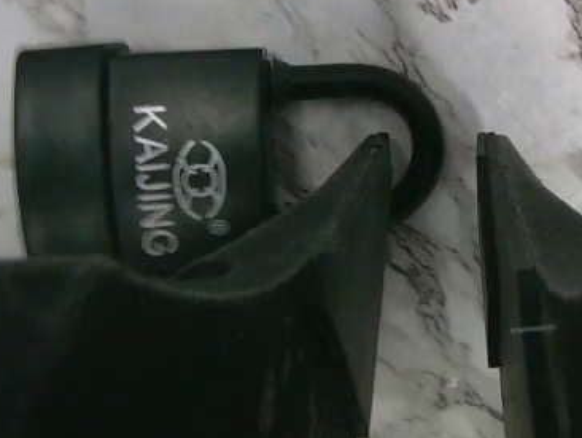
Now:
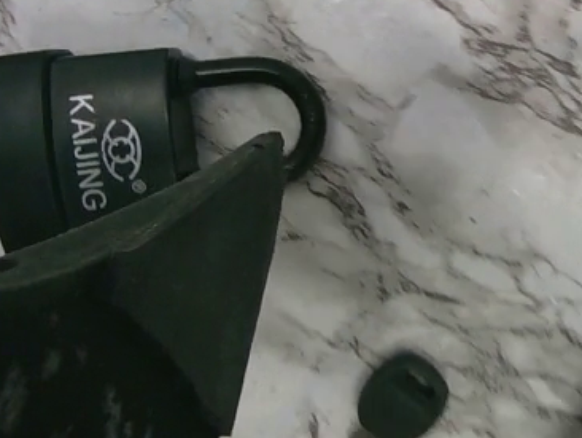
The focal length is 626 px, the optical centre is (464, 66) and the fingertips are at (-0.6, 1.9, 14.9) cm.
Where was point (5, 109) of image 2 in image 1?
[48, 117]
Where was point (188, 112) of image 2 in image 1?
[273, 139]
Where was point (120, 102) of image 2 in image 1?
[201, 119]
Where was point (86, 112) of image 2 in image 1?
[156, 129]
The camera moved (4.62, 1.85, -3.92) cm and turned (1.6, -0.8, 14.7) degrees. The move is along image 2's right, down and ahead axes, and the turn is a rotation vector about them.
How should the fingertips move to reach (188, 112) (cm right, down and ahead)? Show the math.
Match in image 1: (273, 139)
Lens distortion: small
With the camera's turn undone = (273, 139) rotated by (-1.6, 0.8, -14.7) degrees = (309, 201)
Shift in x = 309 - 188 = 121 px
Pixels from centre = 309 - 464 = -155 px
Depth = (focal length * move right - pixels from centre * move ahead) / shift = (626 * 4.62 - (-155) * (-3.92)) / 121 = (2892.12 - 607.6) / 121 = 2284.52 / 121 = 18.9 cm
Right of the camera = (x - centre x) * depth / focal length = (188 - 464) * 18.9 / 626 = -8.3 cm
Down from the camera = (y - centre y) * depth / focal length = (112 - 66) * 18.9 / 626 = 1.4 cm
From the fingertips = (right, down, depth) - fingertips = (-8.3, 1.4, 18.9) - (-0.6, 1.9, 14.9) = (-7.7, -0.5, 4.0) cm
Is that point where the fingertips would close? no
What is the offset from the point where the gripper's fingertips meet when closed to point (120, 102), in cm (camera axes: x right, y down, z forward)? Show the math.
Match in image 1: (201, 119)
Lens distortion: small
With the camera's turn undone = (201, 119) rotated by (-1.6, 0.8, -14.7) degrees = (234, 200)
Shift in x = 234 - 120 = 114 px
Pixels from centre = 234 - 464 = -230 px
Depth = (focal length * move right - pixels from centre * move ahead) / shift = (626 * 4.62 - (-230) * (-3.92)) / 114 = (2892.12 - 901.6) / 114 = 1990.52 / 114 = 17.5 cm
Right of the camera = (x - centre x) * depth / focal length = (120 - 464) * 17.5 / 626 = -9.6 cm
Down from the camera = (y - centre y) * depth / focal length = (102 - 66) * 17.5 / 626 = 1.0 cm
From the fingertips = (right, down, depth) - fingertips = (-9.6, 1.0, 17.5) - (-0.6, 1.9, 14.9) = (-9.0, -0.9, 2.6) cm
Is that point where the fingertips would close? no
